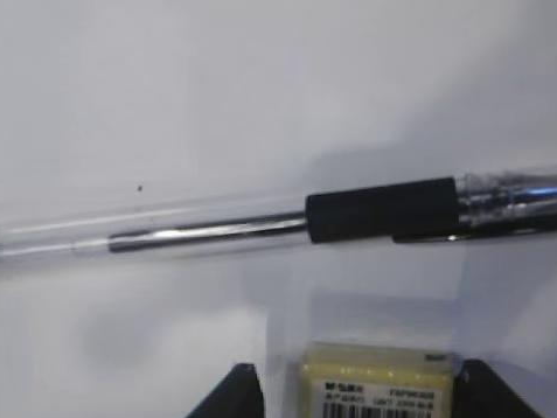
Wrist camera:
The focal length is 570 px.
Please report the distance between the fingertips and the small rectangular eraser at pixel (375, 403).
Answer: Measured at the fingertips, my distance to the small rectangular eraser at pixel (375, 403) is 0.7 centimeters.
